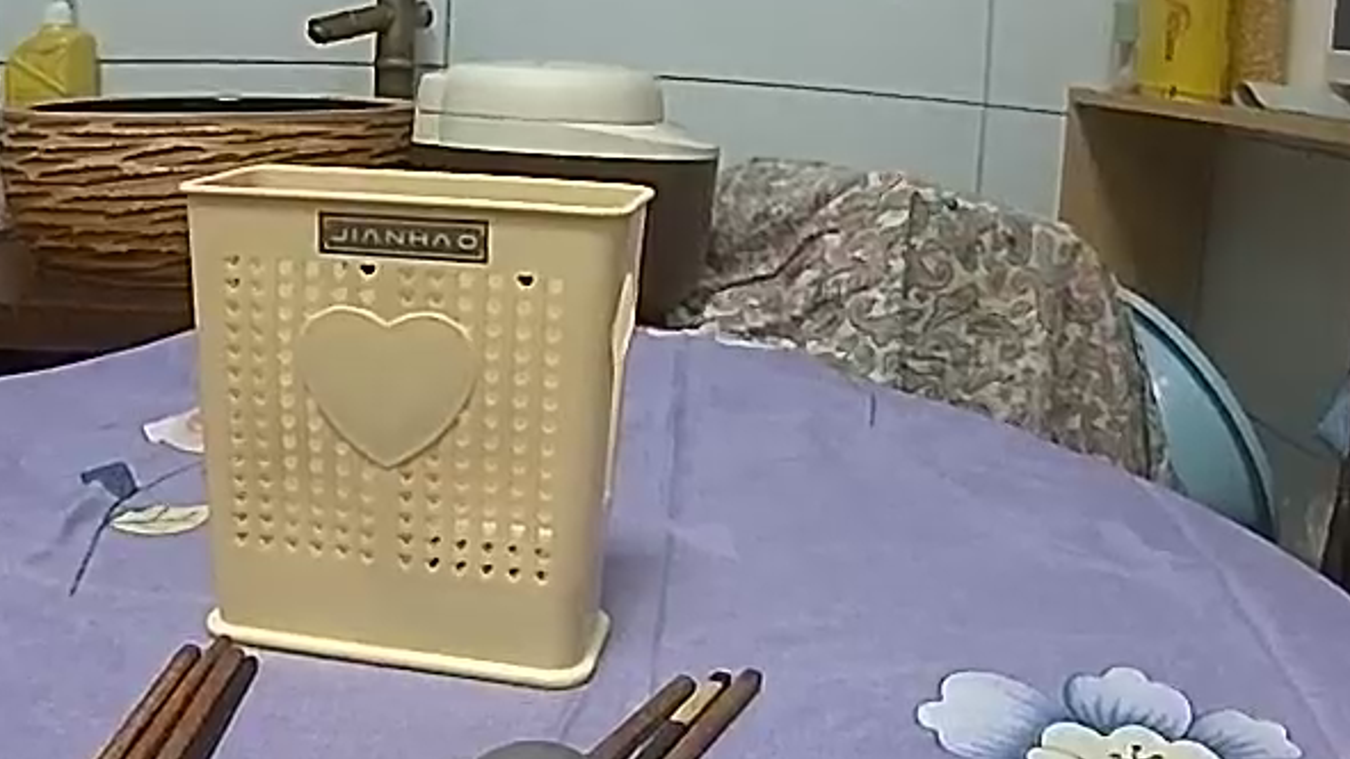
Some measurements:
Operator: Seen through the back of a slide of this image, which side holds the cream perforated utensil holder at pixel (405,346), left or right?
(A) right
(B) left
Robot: A
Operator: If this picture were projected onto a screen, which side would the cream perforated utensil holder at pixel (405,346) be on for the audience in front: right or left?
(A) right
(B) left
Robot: B
